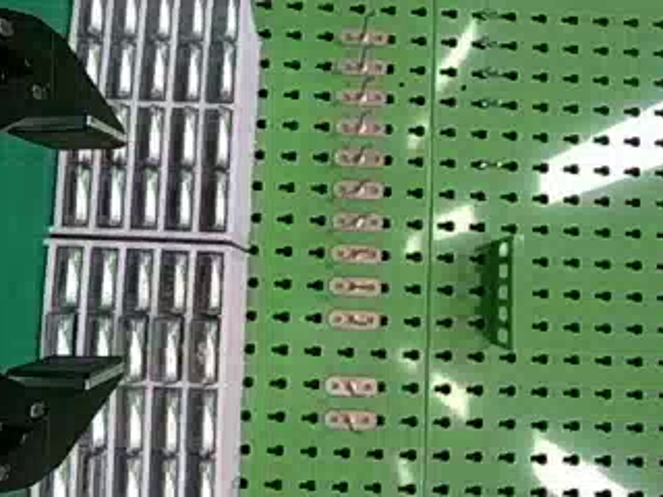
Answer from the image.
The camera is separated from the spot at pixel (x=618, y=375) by 696mm.
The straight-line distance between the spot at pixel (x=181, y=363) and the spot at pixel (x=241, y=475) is 256mm.
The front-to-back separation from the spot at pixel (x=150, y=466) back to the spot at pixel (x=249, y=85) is 123mm.
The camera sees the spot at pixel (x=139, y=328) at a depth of 507mm.
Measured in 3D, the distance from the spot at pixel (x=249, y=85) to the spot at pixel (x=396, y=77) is 242mm.
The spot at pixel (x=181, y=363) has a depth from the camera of 513mm.
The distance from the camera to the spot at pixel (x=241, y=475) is 660mm.
